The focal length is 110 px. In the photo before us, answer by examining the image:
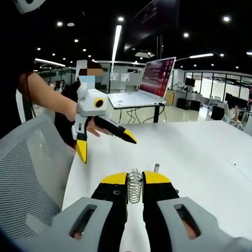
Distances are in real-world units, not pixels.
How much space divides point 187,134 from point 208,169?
0.943 feet

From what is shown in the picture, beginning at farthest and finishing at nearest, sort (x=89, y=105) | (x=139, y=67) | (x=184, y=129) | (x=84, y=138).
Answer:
(x=139, y=67) → (x=184, y=129) → (x=89, y=105) → (x=84, y=138)

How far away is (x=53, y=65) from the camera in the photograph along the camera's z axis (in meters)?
4.271

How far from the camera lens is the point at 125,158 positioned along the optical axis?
14.22 inches

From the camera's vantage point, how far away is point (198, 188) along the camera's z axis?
21.8 cm

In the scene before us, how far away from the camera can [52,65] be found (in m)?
4.262

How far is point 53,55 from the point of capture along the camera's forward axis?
12.545ft

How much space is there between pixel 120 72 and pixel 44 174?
5467 mm

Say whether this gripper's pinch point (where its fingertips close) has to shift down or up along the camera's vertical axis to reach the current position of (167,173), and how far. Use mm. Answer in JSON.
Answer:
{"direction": "down", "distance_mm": 82}

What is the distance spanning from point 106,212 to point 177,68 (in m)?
6.456

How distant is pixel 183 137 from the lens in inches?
19.93

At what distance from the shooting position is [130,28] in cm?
223.4

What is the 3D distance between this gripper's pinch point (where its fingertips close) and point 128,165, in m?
0.211

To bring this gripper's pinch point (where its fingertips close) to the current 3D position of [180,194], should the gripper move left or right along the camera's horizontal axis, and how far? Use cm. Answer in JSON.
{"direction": "right", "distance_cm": 12.4}

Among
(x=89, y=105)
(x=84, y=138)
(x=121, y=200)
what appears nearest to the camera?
(x=121, y=200)

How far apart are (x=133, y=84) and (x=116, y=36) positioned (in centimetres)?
258.2

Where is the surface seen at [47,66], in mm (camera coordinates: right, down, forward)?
(-4248, -3099, 4158)

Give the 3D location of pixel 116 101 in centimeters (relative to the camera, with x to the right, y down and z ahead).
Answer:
(-4.6, -12.1, 54.1)

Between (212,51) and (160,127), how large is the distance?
460.5 centimetres

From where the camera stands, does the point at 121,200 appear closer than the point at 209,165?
Yes

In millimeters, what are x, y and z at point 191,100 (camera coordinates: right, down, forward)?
(3031, -1172, 4407)

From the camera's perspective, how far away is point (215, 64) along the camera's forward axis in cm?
355.5

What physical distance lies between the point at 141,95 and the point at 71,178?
0.589 m

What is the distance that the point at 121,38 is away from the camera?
3.209m

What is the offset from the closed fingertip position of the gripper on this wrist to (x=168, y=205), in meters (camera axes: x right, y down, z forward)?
(0.014, -0.012, -0.077)

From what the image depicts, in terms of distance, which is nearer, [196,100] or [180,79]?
[196,100]

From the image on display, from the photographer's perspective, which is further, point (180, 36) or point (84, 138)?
point (180, 36)
